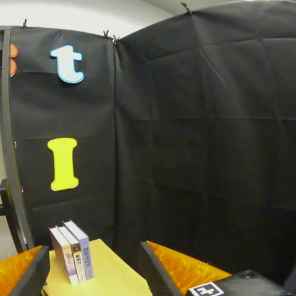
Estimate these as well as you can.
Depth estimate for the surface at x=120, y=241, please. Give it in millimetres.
About 1111 mm
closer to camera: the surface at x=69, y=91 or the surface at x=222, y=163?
The surface at x=222, y=163
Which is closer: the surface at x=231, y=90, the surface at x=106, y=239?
The surface at x=231, y=90
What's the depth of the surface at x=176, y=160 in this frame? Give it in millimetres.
About 915 mm
